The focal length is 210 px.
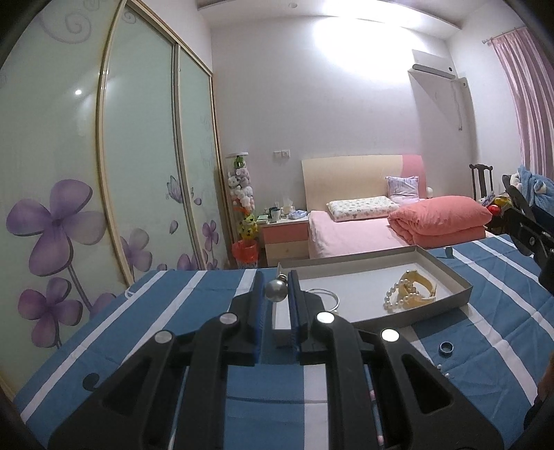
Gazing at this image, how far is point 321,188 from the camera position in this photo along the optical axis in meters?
2.16

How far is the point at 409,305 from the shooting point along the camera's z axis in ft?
0.85

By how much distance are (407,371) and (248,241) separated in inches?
83.02

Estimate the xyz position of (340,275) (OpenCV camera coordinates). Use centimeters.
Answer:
(13.0, 10.1, 41.3)

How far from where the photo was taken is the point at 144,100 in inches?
36.48

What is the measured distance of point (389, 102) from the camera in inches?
75.41

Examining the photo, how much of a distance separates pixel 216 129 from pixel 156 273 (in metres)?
2.03

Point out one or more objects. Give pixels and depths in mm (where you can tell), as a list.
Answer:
- thin silver bangle (330, 293)
- small silver ball pendant (275, 290): 115 mm
- grey jewelry tray (447, 305): 223 mm
- blue ring (446, 347)

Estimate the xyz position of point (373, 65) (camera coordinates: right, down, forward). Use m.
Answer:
(1.158, -1.904, 1.805)

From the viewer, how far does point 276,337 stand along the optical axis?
0.800ft

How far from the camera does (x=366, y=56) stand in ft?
5.83

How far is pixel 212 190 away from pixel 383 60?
8.439 ft

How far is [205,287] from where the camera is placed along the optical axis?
16.88 inches

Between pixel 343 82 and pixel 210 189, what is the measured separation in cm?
187.1

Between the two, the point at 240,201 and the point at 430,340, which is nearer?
the point at 430,340

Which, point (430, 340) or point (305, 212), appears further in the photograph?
point (305, 212)

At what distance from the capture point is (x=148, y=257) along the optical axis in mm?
991

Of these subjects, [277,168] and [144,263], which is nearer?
[144,263]
